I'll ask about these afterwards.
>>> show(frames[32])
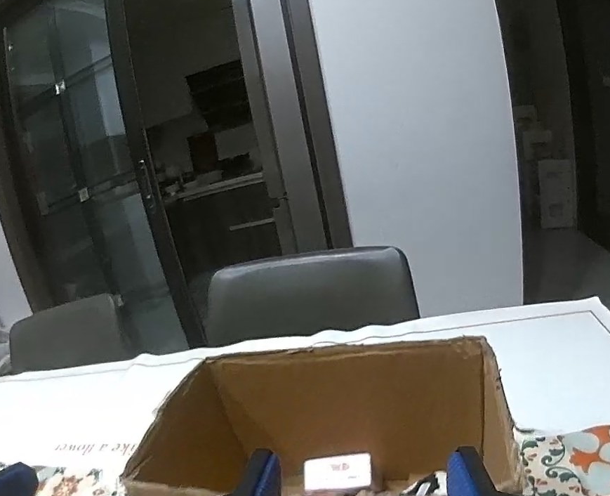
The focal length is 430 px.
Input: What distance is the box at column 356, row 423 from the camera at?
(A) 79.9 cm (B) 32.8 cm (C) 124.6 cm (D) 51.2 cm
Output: B
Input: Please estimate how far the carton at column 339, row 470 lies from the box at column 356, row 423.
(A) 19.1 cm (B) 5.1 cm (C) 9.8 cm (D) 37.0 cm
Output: B
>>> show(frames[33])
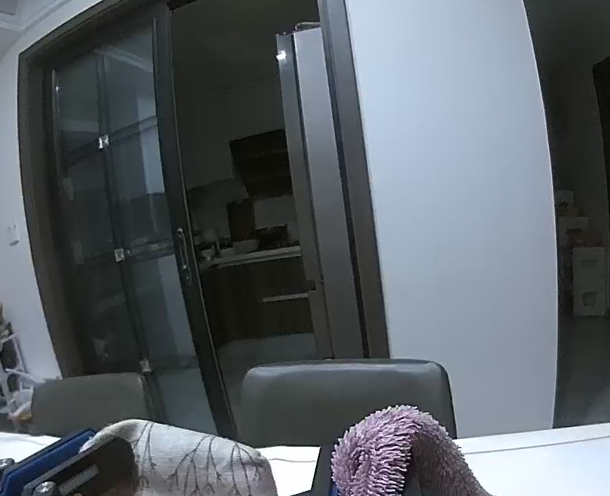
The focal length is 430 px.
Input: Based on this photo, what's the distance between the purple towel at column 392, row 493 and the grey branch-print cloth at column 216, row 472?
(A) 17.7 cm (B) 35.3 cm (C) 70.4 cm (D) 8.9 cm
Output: D
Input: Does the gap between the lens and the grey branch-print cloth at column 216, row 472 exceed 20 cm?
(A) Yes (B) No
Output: B
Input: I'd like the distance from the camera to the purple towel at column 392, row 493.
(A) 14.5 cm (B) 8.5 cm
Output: B
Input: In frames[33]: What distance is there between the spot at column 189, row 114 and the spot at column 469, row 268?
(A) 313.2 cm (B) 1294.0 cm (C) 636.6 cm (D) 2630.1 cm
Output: A
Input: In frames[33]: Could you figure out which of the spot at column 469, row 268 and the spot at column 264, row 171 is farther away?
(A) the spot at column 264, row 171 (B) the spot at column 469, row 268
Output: A
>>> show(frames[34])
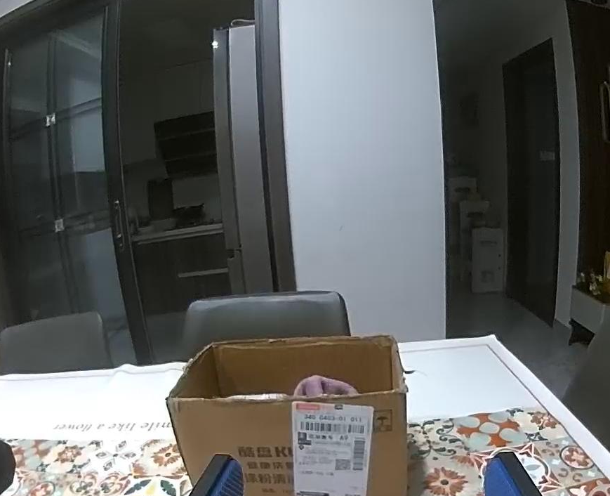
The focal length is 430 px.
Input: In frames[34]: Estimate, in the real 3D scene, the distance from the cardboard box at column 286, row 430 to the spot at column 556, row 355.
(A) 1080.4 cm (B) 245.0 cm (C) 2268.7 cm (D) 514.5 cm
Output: B
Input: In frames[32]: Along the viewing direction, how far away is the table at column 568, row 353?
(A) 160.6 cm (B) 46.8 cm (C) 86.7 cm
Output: B
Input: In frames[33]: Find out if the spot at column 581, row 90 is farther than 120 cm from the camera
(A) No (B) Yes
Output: B
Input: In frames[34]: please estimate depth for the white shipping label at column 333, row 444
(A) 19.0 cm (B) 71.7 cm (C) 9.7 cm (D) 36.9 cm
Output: D
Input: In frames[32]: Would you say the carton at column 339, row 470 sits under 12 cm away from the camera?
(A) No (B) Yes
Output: A
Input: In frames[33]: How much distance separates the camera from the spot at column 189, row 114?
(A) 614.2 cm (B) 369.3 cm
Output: B
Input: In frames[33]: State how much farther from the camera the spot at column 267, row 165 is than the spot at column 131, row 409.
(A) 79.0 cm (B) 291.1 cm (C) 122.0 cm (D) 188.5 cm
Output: B
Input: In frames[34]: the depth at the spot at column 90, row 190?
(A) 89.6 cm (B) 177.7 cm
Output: B
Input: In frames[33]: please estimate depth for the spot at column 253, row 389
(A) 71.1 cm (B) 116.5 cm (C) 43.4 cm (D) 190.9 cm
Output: A
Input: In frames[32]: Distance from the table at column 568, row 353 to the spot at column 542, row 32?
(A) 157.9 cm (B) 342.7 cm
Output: B
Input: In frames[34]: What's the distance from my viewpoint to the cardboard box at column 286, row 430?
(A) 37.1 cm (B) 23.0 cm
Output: A
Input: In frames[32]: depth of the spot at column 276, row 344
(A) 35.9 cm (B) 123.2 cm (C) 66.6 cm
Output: C
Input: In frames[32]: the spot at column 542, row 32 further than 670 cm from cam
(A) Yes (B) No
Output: B
